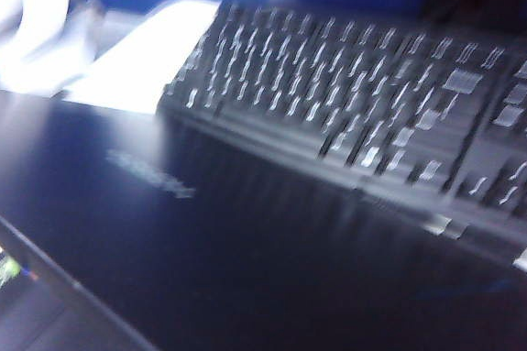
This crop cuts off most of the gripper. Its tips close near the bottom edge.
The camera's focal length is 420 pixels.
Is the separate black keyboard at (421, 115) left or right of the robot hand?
Right
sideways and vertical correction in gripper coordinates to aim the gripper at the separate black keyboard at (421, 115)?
Right: 128 millimetres; down: 44 millimetres
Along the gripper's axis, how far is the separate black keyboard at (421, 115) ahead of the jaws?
242 millimetres
